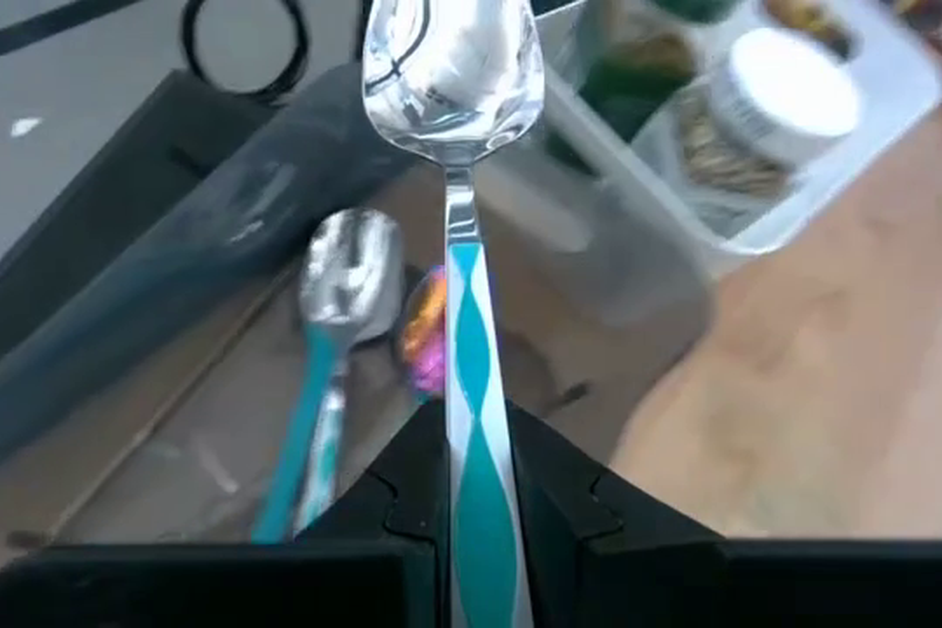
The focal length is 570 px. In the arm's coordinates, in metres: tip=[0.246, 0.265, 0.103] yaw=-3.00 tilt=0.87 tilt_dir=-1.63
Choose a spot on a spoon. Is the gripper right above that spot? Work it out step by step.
Spoon: pixel (452, 68)
Where the gripper would land: (461, 418)
Gap right in the picture ≈ -0.005 m
Gap up in the picture ≈ 0.072 m
Picture right, in the arm's axes = (cos(yaw), sin(yaw)) = (cos(-3.00), sin(-3.00)) = (-0.990, -0.141)
Picture up, in the arm's axes = (-sin(yaw), cos(yaw)) = (0.141, -0.990)
Move = gap right * picture right + gap up * picture up = -0.005 * (-0.990, -0.141) + 0.072 * (0.141, -0.990) = (0.015, -0.071) m
New position = tip + move = (0.246, 0.265) + (0.015, -0.071) = (0.261, 0.194) m
Length of the move = sqrt(0.015^2 + (-0.071)^2) = 0.073 m
Lined up (within 0.02 m)? 0.073 >= 0.02, so no
